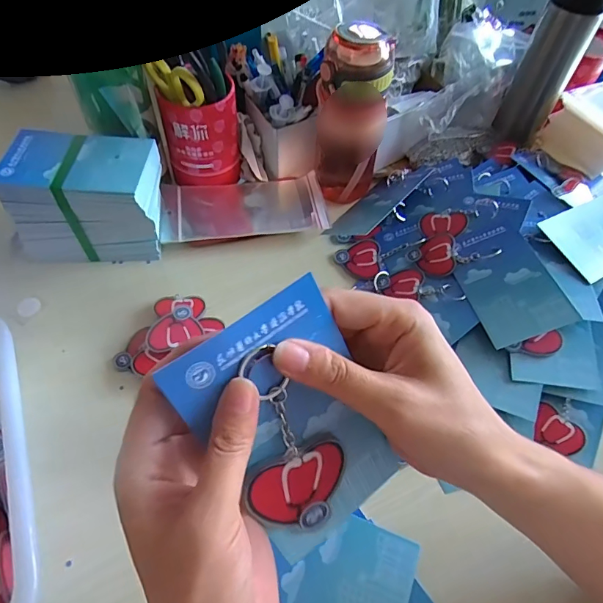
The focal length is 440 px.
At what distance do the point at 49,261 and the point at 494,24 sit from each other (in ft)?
2.20

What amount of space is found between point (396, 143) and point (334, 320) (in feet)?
1.50

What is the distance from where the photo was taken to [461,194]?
0.52m

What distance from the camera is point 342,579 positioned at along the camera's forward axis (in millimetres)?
328

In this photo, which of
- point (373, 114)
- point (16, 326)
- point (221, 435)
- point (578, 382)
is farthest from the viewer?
point (373, 114)

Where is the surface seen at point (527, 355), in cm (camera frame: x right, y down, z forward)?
(21.2, 5.1, 41.1)

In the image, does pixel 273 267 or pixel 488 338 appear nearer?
pixel 488 338

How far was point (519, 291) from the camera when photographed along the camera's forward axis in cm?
42.5

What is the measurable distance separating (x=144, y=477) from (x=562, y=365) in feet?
1.27

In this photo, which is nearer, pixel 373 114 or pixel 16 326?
pixel 16 326

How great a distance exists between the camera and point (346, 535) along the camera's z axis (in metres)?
0.35

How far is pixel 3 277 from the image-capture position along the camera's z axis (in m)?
0.48

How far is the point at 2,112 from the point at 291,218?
454mm

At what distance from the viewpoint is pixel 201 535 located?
0.16 metres

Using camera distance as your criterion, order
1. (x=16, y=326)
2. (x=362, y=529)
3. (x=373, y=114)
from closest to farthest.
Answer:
(x=362, y=529) < (x=16, y=326) < (x=373, y=114)

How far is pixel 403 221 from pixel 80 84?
37.8 centimetres

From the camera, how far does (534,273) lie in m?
0.43

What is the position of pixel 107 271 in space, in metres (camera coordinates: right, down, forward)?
(-0.218, -0.034, 0.492)

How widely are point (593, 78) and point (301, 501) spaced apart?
0.74 meters

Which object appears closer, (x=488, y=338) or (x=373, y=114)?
(x=488, y=338)

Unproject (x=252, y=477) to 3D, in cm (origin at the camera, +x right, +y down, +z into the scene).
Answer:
(-2.2, 8.0, 19.9)

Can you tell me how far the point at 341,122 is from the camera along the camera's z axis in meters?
0.49

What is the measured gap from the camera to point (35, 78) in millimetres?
690
